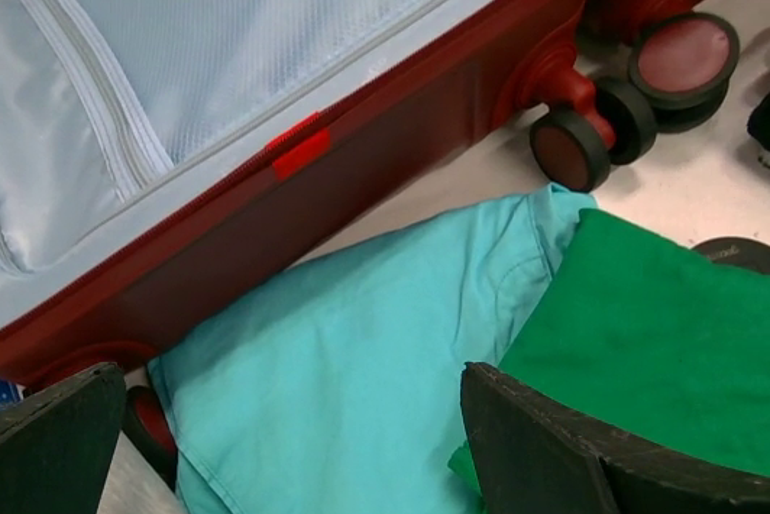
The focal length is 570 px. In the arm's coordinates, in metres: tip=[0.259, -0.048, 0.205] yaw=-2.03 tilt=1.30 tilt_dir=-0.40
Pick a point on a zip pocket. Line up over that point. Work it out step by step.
Zip pocket: pixel (32, 131)
Spot straight below the gripper: (369, 460)
Gap right in the image ≈ -0.197 m
Gap up in the image ≈ 0.202 m
Image right, in the arm's axes = (cos(yaw), sin(yaw)) = (cos(-2.03), sin(-2.03)) = (-0.443, -0.896)
Image up, in the arm's axes = (-sin(yaw), cos(yaw)) = (0.896, -0.443)
Move = gap right × image right + gap up × image up = -0.197 × (-0.443, -0.896) + 0.202 × (0.896, -0.443) = (0.268, 0.087) m
Target = tip + move = (0.259, -0.048) + (0.268, 0.087) = (0.527, 0.039) m
Distance to move = √(0.268² + 0.087²) = 0.282 m
Lined up to begin with (within 0.02 m)? 0.282 ≥ 0.02, so no
